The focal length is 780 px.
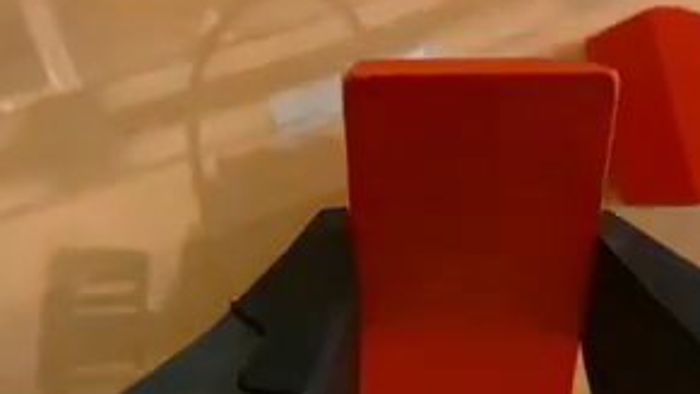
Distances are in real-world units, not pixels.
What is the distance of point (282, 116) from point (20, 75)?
2.03 inches

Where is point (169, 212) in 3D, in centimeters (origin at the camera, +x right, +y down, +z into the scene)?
(-3.5, 0.3, 15.7)

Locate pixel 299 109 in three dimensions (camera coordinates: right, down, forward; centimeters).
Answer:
(-1.0, -1.8, 16.1)

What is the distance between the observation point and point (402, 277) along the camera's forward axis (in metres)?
0.095

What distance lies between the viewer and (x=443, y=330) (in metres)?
0.099

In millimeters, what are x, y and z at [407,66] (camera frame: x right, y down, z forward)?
(7, -15, 86)

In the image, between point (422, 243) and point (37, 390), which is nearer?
point (422, 243)

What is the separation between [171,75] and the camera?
0.157 metres

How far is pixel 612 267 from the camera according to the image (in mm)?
87

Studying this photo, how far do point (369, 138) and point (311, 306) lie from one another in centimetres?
2.1

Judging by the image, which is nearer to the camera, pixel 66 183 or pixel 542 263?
pixel 542 263

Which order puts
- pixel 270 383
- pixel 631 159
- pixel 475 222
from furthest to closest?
pixel 631 159 → pixel 475 222 → pixel 270 383

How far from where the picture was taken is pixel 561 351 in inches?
3.86

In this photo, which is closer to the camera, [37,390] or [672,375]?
[672,375]

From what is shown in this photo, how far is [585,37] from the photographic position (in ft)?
0.559

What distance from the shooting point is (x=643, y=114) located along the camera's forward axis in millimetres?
146

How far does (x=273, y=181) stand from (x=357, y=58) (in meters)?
0.031

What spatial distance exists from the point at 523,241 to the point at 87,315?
0.317 feet

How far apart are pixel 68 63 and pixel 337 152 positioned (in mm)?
56

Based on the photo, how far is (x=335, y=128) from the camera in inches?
6.38

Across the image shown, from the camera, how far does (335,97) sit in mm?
162

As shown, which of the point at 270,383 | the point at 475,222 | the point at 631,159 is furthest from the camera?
the point at 631,159
